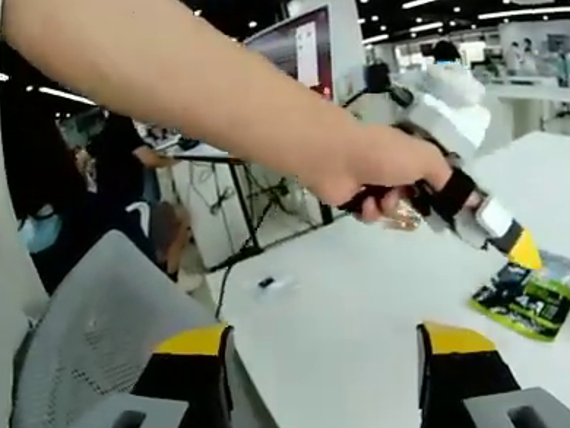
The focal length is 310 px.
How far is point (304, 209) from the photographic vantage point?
7.209 ft

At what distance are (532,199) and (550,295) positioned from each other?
0.28m

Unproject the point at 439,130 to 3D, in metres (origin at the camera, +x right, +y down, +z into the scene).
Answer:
(0.114, -0.062, 0.204)

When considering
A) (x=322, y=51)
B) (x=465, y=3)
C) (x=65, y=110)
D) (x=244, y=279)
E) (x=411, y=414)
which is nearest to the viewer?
(x=411, y=414)

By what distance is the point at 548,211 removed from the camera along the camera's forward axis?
39.5 centimetres

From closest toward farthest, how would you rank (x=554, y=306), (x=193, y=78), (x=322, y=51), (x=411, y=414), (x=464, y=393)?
(x=464, y=393), (x=193, y=78), (x=411, y=414), (x=554, y=306), (x=322, y=51)

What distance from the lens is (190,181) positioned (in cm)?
179.9

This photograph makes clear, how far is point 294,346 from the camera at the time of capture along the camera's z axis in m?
0.31

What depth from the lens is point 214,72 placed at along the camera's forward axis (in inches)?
6.35

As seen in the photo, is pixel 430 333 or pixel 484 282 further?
pixel 484 282

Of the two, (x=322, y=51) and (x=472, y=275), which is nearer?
(x=472, y=275)

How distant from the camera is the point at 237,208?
73.05 inches

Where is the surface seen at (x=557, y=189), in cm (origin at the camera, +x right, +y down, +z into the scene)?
(55.1, -4.1, 44.9)

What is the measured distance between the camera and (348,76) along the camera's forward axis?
12.930 ft

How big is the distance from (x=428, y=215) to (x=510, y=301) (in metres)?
0.16

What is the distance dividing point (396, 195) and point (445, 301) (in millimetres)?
168

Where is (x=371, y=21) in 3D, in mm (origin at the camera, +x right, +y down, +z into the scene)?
(1418, -3328, 4433)

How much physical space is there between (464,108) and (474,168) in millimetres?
555

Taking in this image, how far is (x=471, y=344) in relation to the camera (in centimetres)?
7.8

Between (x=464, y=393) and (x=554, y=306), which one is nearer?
(x=464, y=393)

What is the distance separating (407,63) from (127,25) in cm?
528.4

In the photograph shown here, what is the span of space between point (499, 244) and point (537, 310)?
0.455 feet

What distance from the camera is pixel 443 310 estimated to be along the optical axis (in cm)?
30.0
